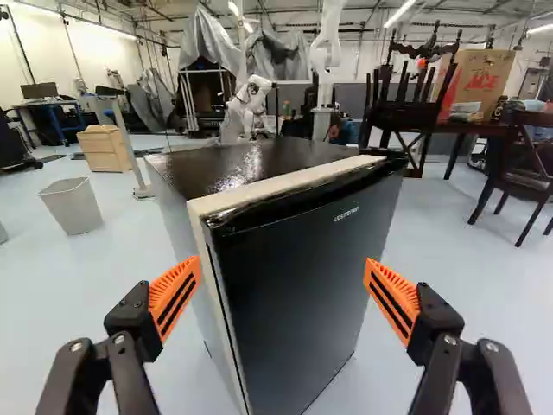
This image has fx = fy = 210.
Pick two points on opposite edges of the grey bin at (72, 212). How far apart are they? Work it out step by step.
True span: about 43.7 cm
Edges: (61, 180), (80, 234)
Apparent span = sqrt((80 - 61)^2 + (234 - 180)^2) = 57 px
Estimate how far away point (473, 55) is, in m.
1.823
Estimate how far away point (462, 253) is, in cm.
141.0
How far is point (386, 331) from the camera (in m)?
0.927
